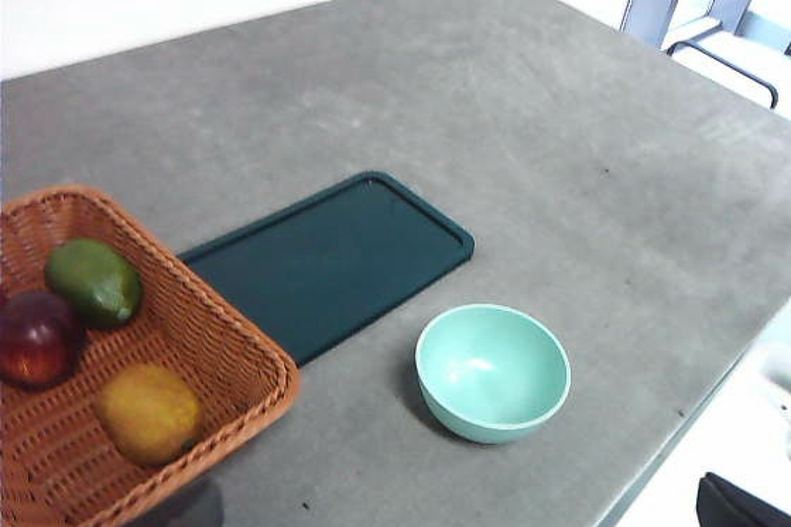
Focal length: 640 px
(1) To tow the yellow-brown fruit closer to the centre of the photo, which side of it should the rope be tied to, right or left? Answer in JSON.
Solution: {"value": "right"}
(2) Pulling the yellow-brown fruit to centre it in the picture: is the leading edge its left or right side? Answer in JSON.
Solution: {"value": "right"}
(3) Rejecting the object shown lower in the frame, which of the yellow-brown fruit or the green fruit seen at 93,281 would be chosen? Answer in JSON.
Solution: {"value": "the green fruit"}
